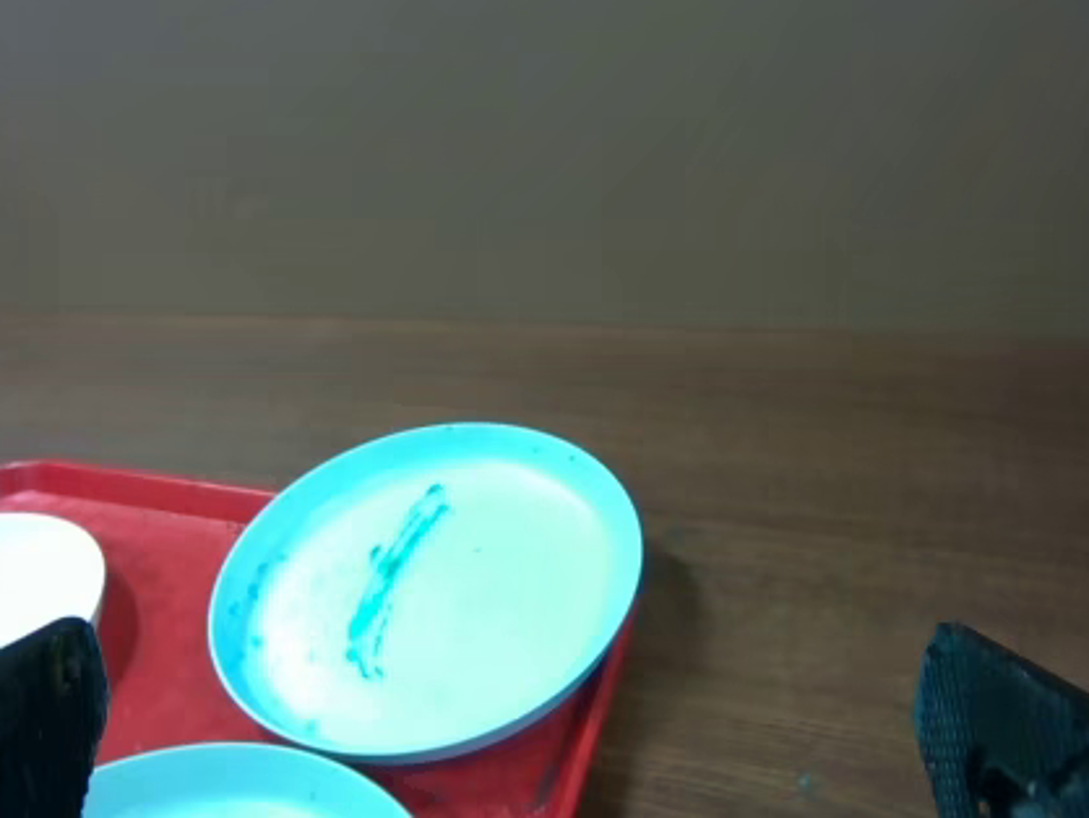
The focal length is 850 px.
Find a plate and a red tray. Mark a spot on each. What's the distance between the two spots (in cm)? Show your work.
Plate: pixel (428, 579), depth ≈ 37.0 cm
Red tray: pixel (162, 522), depth ≈ 45.5 cm
Gap across the image ≈ 15.2 cm
Depth gap = 45.5 - 37.0 = 8.5 cm
Distance = sqrt(gap across the image^2 + depth gap^2) = sqrt(15.2^2 + 8.5^2) = 17.4 cm
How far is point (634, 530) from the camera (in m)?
0.349
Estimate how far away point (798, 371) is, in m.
0.551
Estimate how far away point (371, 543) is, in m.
0.395
